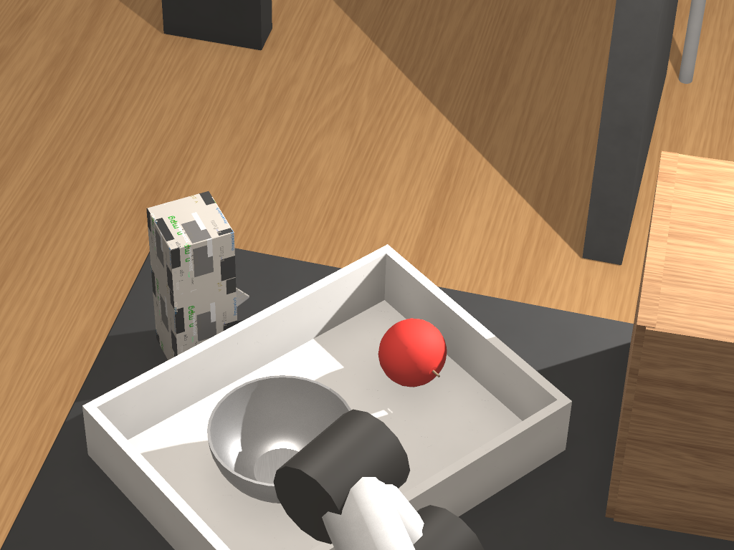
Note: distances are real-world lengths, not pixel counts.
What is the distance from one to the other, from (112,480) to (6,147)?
1.819 metres

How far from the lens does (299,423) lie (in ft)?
6.656

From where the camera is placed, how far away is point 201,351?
202.8 centimetres

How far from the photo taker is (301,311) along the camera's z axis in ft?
6.900

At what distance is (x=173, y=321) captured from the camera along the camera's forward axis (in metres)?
2.042

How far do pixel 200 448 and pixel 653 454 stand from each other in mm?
473

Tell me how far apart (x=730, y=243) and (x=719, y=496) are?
0.831 ft

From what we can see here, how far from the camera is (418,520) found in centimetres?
166.3

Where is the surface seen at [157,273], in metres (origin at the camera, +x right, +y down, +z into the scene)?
(-0.222, -0.001, 2.051)

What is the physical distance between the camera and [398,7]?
4059mm

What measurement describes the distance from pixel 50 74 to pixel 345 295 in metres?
1.881

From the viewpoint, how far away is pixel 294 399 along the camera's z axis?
2025 millimetres

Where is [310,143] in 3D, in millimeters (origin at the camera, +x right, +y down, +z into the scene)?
(-108, -253, 3729)

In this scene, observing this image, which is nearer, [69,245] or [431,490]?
[431,490]

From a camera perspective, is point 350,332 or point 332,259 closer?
point 350,332

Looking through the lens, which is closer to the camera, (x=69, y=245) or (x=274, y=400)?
(x=274, y=400)

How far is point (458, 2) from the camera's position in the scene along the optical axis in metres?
4.077
